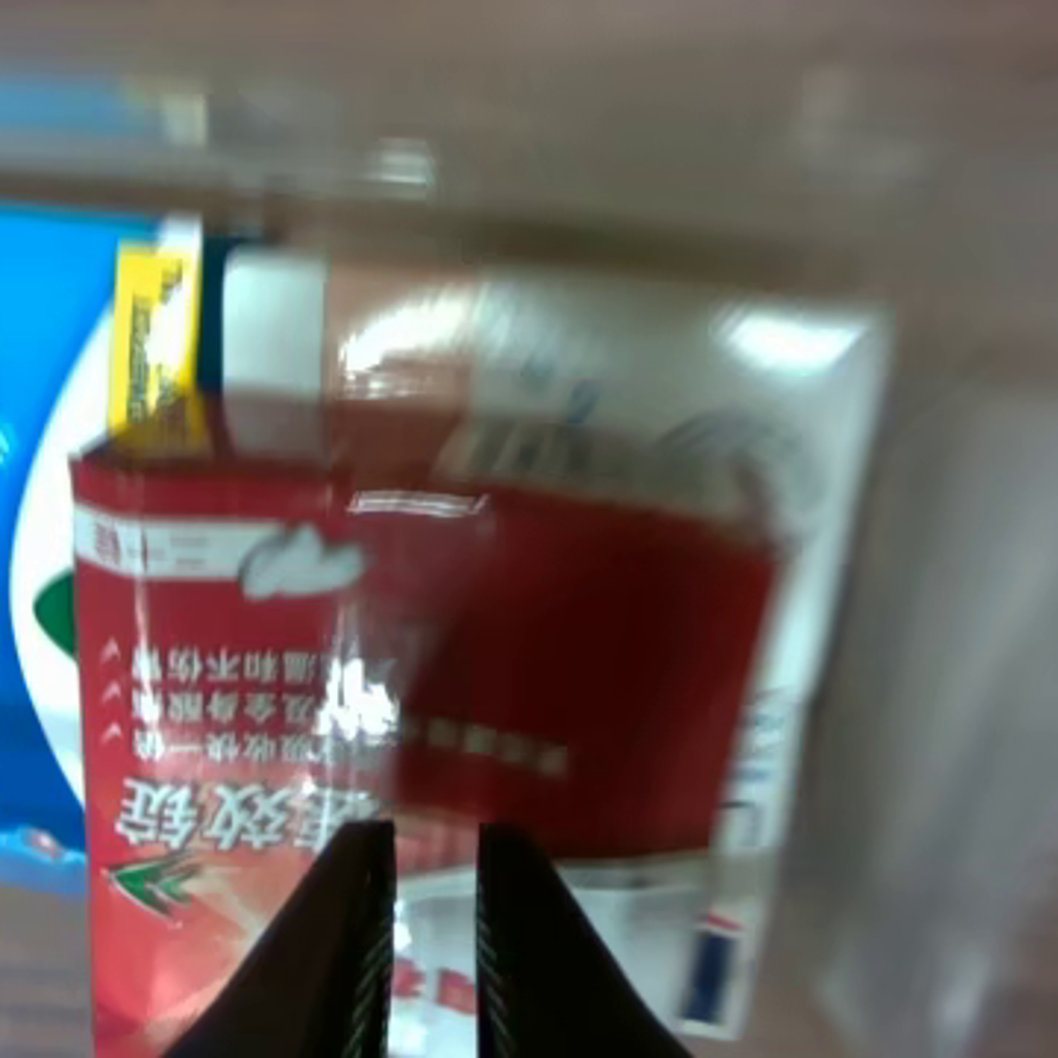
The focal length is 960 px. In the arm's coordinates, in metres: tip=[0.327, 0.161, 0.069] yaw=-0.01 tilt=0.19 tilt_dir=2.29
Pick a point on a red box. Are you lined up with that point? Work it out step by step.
Red box: pixel (421, 606)
Where the gripper would land: (420, 853)
Offset right in the image ≈ 0.000 m
Offset up in the image ≈ 0.027 m
Image right, in the arm's axes = (cos(yaw), sin(yaw)) = (cos(-0.01), sin(-0.01)) = (1.000, -0.010)
Image up, in the arm's axes = (-sin(yaw), cos(yaw)) = (0.010, 1.000)
Move = offset right · image right + offset up · image up = 0.000 · (1.000, -0.010) + 0.027 · (0.010, 1.000) = (0.000, 0.027) m
Goal = tip + move = (0.327, 0.161) + (0.000, 0.027) = (0.327, 0.188) m
Length of the move = √(0.000² + 0.027²) = 0.027 m
Lined up (within 0.02 m)? 0.027 ≥ 0.02, so no
